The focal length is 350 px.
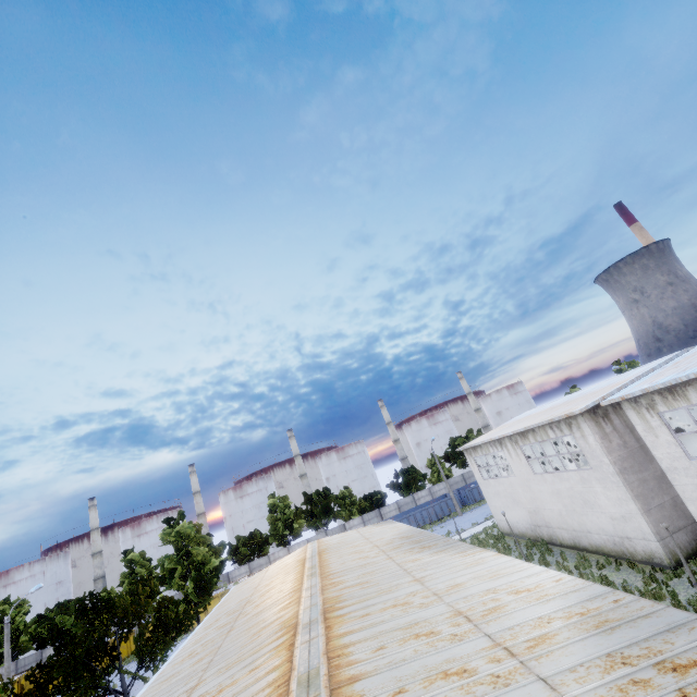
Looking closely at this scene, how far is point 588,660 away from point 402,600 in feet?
18.3

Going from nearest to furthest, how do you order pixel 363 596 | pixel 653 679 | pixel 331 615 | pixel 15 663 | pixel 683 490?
pixel 653 679, pixel 331 615, pixel 363 596, pixel 683 490, pixel 15 663

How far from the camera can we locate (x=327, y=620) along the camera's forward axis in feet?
32.5

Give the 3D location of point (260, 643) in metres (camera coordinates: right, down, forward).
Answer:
(-2.66, 8.94, 10.58)

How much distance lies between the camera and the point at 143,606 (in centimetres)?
2016

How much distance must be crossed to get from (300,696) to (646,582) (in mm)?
17959

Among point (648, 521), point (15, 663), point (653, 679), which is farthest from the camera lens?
point (15, 663)

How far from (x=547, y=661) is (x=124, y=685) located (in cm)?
2403

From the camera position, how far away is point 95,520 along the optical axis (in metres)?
75.1

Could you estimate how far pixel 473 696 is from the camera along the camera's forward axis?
5246 mm

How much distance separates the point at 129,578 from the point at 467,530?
4769cm

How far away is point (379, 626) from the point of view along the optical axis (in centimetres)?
856

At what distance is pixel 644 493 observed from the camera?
57.9ft

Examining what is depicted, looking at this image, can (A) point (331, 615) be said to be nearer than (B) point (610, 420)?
Yes

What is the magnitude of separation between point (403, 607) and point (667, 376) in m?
14.5

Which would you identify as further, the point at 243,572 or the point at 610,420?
the point at 243,572

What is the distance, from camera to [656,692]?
4461 millimetres

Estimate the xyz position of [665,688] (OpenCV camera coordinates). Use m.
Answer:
(4.07, 4.37, 4.47)

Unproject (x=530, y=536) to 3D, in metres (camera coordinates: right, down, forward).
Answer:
(14.17, 14.60, 27.08)

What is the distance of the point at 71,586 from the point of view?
76.9 metres

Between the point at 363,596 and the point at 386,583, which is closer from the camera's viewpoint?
the point at 363,596

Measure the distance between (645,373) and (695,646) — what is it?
62.1 ft

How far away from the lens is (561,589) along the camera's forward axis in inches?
317
